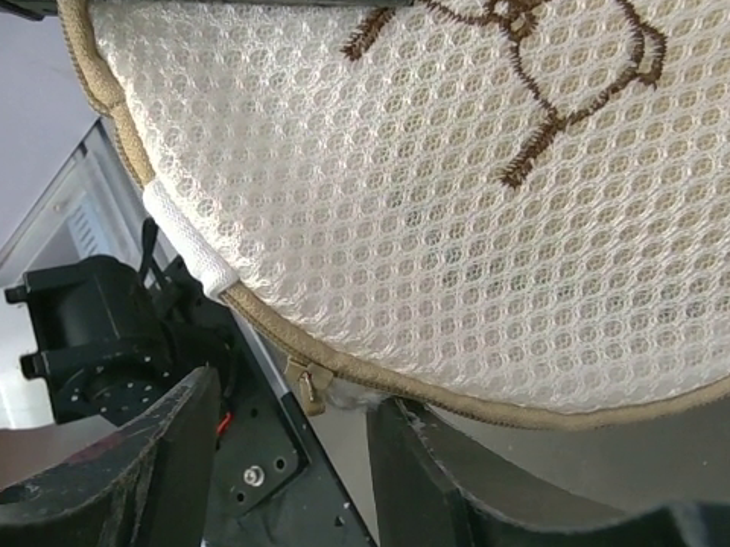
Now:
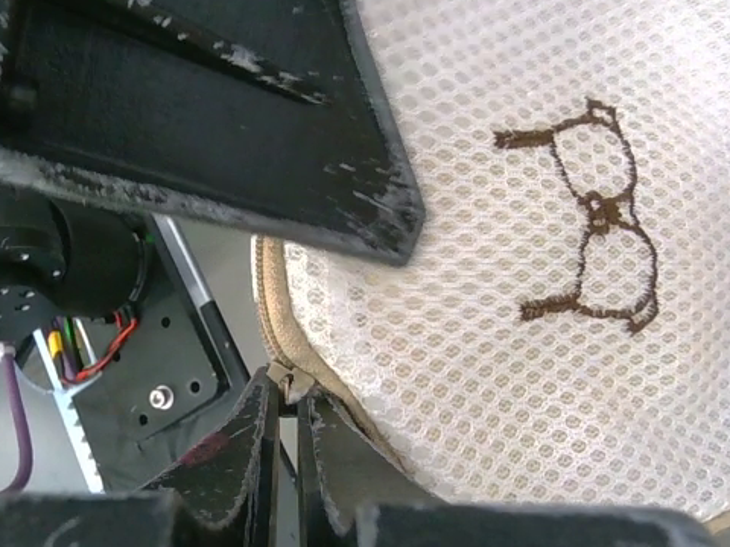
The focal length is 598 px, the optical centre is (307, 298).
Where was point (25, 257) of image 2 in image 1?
[147, 359]
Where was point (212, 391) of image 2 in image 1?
[294, 466]
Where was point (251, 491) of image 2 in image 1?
on the gripper
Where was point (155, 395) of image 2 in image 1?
[249, 474]
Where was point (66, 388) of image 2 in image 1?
hidden
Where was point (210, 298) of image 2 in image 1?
[288, 389]
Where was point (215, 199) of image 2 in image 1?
moved
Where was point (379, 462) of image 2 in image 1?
on the gripper
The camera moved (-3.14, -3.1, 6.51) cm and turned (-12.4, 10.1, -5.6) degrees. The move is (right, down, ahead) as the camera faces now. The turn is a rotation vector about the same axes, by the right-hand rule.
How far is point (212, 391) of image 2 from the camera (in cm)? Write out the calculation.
Match in image 1: (294, 466)
Lens distortion: small
With the camera's turn undone = (294, 466) rotated by (12.4, -10.1, 5.6) degrees = (179, 327)
Disparity in y = 327 − 391 = -64 px
Pixels from centre = 327 − 298 = 29 px
Depth = (focal length × move down − pixels from centre × move ahead) ÷ disparity = (598 × (-3.1) − 29 × 6.51) ÷ (-64) = (-1853.8 − 188.79) ÷ (-64) = -2042.59 ÷ (-64) = 31.9 cm
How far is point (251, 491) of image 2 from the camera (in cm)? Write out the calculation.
Match in image 1: it moves with the camera, so can't triangulate
Depth ≈ 7.6 cm
